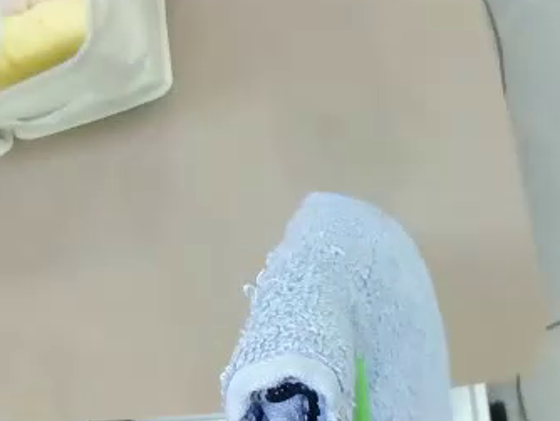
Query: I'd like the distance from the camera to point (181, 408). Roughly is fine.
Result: 2 ft.
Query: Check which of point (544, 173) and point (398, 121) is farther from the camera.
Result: Point (544, 173).
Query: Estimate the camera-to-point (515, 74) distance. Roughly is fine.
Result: 4 ft.
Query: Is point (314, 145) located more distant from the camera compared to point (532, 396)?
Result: No.
